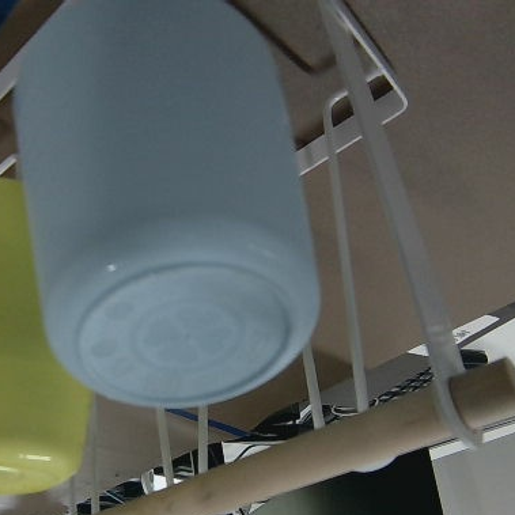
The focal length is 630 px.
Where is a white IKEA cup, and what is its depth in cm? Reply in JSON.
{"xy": [177, 272], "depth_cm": 12.3}
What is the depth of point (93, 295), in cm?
12.7
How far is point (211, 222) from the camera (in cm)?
12.1
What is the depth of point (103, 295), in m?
0.13
